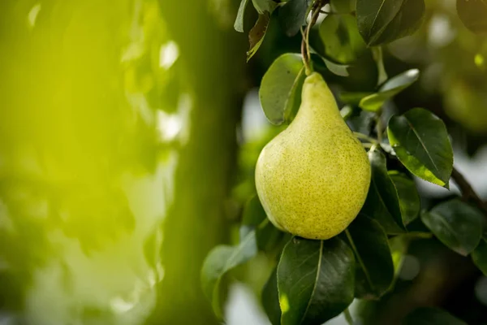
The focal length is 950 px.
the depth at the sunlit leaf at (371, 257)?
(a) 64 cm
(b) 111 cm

a

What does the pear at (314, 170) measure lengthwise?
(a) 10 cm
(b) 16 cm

a

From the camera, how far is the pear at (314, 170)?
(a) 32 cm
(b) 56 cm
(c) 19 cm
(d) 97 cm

b

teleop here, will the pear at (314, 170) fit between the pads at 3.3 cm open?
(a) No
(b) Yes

a

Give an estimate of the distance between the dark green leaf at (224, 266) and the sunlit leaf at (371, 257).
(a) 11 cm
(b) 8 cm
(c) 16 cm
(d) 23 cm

a

